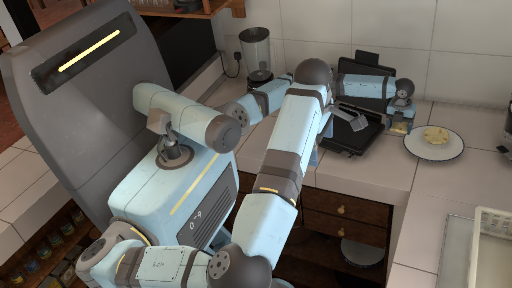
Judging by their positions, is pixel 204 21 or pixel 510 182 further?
pixel 204 21

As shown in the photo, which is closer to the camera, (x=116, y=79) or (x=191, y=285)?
(x=191, y=285)

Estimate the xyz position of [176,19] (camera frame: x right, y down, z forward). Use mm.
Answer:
(-355, -555, 1860)

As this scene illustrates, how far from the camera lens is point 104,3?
989 millimetres

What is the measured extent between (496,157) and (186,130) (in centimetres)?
119.9

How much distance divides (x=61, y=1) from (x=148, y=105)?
274.32 inches

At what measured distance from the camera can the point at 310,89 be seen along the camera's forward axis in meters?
0.771

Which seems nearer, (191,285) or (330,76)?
(191,285)

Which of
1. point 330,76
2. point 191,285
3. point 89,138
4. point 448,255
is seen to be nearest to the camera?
point 191,285

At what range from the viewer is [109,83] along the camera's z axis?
1.007m

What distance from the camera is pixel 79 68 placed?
3.048 ft

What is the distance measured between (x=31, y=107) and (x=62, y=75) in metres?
0.097

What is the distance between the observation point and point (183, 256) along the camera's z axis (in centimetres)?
71.6

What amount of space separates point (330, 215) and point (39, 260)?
3.863ft

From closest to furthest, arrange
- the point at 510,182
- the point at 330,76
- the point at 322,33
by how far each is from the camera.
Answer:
the point at 330,76, the point at 510,182, the point at 322,33

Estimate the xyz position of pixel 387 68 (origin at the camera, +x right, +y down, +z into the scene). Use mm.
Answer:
(508, -291, 1610)

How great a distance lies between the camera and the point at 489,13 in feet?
5.072

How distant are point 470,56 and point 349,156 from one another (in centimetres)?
64.1

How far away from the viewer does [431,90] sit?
6.005 ft

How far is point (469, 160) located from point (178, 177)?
1.113 meters

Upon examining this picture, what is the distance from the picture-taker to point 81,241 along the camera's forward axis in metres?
1.936

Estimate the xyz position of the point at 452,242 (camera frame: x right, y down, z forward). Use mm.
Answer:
(601, 301, 1274)

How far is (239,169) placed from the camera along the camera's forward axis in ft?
5.888
